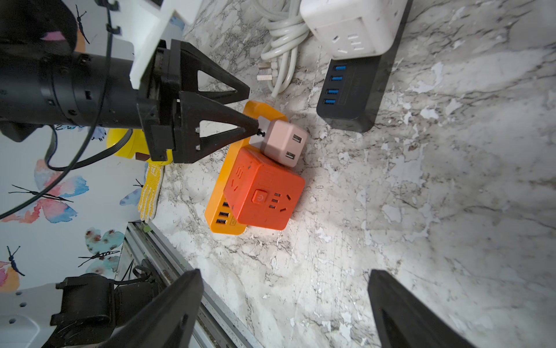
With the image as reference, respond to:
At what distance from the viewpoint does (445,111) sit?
0.16 meters

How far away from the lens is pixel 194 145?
174mm

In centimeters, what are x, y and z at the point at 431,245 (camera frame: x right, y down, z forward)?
(11.6, 5.2, 14.8)

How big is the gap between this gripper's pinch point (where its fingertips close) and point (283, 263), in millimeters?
143

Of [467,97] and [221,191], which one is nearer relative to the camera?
[467,97]

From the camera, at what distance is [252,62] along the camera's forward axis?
33.4 cm

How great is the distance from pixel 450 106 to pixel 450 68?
0.100 feet

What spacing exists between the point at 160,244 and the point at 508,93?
58.6 centimetres

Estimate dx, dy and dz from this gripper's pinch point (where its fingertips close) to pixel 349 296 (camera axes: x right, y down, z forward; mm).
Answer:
(63, 55, 84)

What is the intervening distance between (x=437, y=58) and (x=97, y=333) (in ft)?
1.75

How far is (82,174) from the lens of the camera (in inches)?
20.52

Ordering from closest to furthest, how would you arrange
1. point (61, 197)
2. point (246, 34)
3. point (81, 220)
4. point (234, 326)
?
point (234, 326), point (246, 34), point (61, 197), point (81, 220)

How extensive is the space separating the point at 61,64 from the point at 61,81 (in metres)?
0.01

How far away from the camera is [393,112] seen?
0.18m

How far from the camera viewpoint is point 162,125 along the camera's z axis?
0.508 feet

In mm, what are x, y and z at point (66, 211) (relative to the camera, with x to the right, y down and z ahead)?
(-559, 94, 508)

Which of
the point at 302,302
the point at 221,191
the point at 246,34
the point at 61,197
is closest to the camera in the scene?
the point at 302,302

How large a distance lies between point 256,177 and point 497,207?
17.4 cm

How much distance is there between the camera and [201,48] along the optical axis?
1.558 ft

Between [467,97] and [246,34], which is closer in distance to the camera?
[467,97]

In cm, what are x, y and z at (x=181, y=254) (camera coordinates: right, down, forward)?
(-19.3, 15.0, 38.2)

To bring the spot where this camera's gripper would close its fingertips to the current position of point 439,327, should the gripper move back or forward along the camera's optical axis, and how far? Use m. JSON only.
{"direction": "back", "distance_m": 0.034}

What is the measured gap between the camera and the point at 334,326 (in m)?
0.18

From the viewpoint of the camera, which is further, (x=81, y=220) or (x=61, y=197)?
(x=81, y=220)

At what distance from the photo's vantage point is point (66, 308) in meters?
0.28

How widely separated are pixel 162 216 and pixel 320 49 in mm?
464

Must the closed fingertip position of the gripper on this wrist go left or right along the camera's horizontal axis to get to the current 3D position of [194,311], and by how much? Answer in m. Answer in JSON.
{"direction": "left", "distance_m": 0.040}
